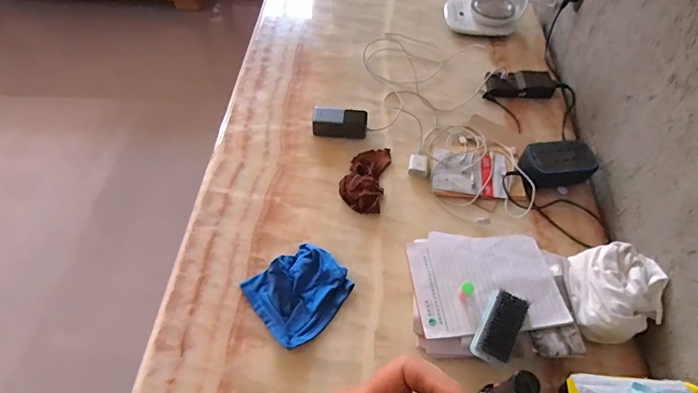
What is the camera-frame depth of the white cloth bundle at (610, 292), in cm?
77.9
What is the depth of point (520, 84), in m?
1.107
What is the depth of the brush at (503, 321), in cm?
71.6
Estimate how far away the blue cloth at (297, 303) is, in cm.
79.1
